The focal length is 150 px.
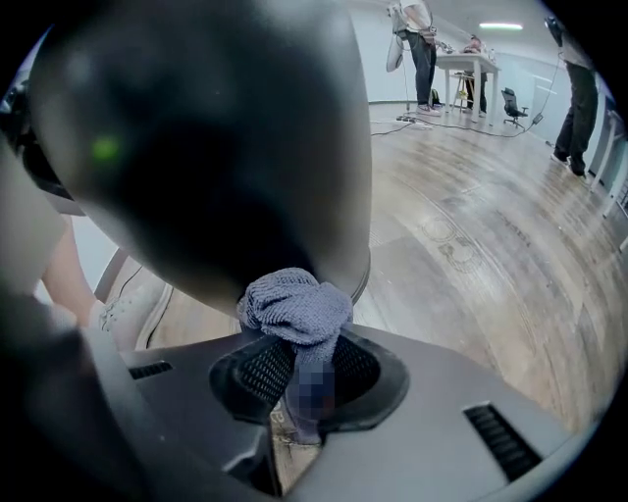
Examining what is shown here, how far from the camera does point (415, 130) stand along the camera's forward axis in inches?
22.25

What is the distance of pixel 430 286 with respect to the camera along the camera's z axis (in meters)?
0.15

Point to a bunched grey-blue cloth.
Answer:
(294,308)

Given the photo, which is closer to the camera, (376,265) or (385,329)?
(385,329)

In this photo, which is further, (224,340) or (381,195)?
(381,195)

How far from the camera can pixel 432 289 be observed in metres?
0.14

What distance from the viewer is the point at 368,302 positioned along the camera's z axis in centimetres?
15.9

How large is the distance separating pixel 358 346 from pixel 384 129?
0.98 meters

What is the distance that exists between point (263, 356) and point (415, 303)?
0.532 feet

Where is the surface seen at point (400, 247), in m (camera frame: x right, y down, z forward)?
(0.127, -0.002, 0.191)

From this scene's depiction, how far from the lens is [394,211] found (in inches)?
9.35

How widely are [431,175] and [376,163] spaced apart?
156 millimetres

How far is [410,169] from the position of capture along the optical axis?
12.51 inches

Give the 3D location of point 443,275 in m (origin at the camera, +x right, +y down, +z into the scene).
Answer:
(0.166, 0.032, 0.149)

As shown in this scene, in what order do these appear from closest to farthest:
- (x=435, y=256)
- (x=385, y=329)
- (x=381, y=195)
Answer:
(x=385, y=329) → (x=435, y=256) → (x=381, y=195)

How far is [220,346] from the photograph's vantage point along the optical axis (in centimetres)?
6.1

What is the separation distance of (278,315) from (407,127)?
1.07 m

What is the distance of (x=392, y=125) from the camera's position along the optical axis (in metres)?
0.70
